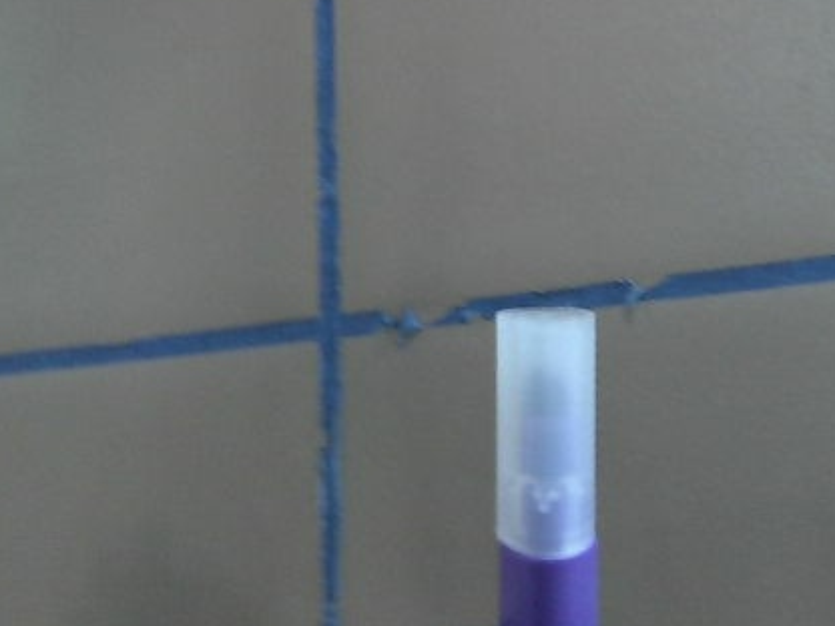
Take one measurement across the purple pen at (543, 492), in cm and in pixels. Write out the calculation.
Physical span ≈ 1.5 cm
Opposite edges: (496, 493), (592, 492)
Apparent span = √((592 - 496)² + (493 - 492)²) = 96 px
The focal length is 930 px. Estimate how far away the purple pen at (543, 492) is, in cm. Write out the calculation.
Distance from the camera = focal length × physical span / apparent span = 930 × 1.5 / 96 = 14.5 cm
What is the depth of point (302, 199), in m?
0.411
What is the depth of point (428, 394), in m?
0.364
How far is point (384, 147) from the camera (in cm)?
41.1
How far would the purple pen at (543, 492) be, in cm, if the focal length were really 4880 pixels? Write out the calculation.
Distance from the camera = focal length × physical span / apparent span = 4880 × 1.5 / 96 = 76.2 cm
